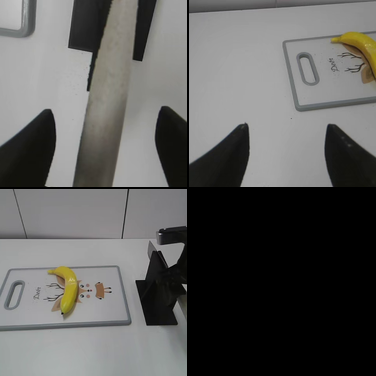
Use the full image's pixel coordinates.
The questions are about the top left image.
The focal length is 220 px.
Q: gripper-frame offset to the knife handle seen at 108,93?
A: Right by 0.0 inches, up by 1.3 inches, back by 0.8 inches.
